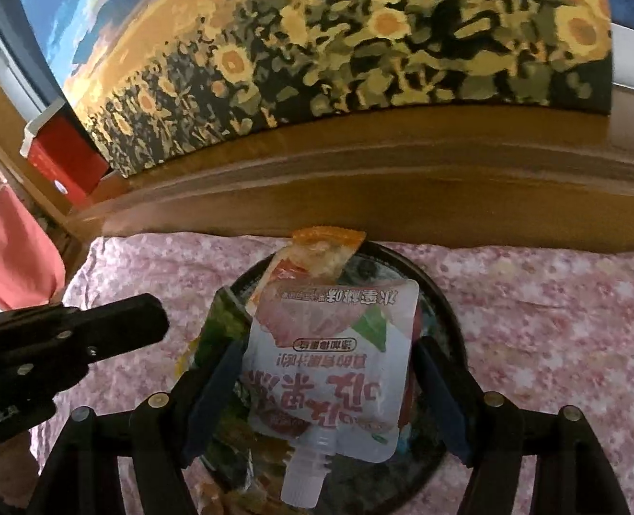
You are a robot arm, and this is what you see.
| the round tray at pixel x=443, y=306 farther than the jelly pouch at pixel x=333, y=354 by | 3.5 centimetres |
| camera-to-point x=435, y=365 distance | 8.6 centimetres |
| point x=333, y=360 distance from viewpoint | 9.8 centimetres |
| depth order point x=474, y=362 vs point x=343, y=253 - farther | Point x=343, y=253 |
